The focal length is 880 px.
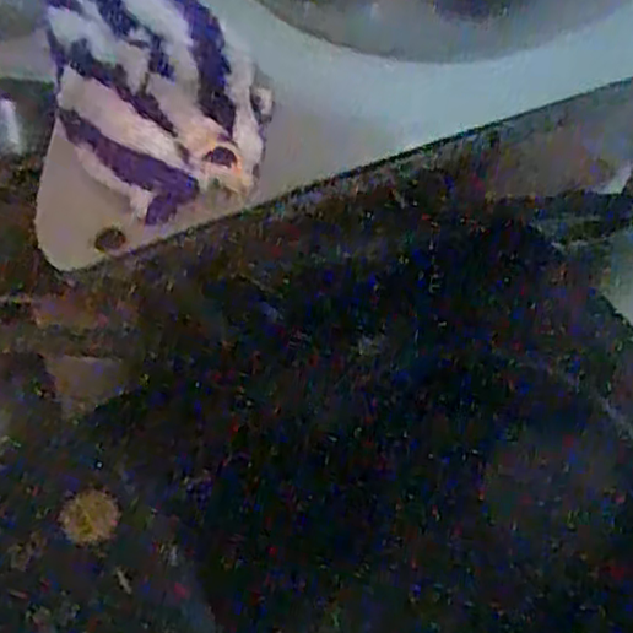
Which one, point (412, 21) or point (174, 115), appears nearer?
point (174, 115)

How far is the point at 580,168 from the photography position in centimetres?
65.7

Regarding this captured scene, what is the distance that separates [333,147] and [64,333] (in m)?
0.45

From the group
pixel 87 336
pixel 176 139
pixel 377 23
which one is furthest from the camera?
pixel 87 336

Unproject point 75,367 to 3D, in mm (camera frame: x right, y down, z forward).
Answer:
(-262, 55, 963)

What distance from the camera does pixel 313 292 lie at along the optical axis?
0.43 m

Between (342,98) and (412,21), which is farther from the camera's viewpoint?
(342,98)

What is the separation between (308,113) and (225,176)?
20.7 cm

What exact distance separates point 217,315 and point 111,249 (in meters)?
0.06

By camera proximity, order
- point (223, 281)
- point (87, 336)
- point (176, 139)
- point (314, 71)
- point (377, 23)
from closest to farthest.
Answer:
point (176, 139) < point (223, 281) < point (377, 23) < point (314, 71) < point (87, 336)

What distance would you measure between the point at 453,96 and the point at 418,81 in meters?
0.02

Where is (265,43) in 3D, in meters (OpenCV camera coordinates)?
(-0.033, -0.177, 0.562)

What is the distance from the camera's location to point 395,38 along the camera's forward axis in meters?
0.48

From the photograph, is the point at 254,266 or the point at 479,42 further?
the point at 479,42

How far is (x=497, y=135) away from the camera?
475 mm

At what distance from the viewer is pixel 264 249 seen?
41.5cm

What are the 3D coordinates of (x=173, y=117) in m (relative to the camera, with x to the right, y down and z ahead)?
(-0.065, -0.091, 0.399)

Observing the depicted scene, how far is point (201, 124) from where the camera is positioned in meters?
0.39

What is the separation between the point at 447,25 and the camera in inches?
19.08

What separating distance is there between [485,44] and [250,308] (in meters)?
0.20

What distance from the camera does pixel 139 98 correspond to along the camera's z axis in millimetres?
409

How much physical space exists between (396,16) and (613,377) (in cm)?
22.9

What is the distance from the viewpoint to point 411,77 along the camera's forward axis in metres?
0.51
